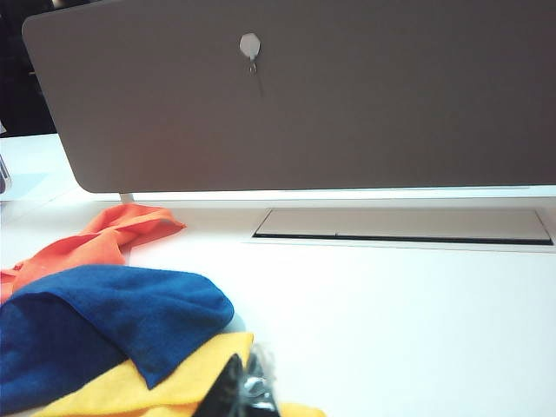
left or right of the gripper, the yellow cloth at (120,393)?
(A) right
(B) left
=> (B) left
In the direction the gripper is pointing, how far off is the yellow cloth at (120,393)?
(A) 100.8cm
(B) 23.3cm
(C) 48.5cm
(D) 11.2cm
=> (D) 11.2cm
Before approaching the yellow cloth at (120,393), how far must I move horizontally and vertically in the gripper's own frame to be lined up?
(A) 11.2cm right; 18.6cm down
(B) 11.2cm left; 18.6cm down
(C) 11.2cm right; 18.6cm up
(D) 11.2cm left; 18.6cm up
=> (B) 11.2cm left; 18.6cm down
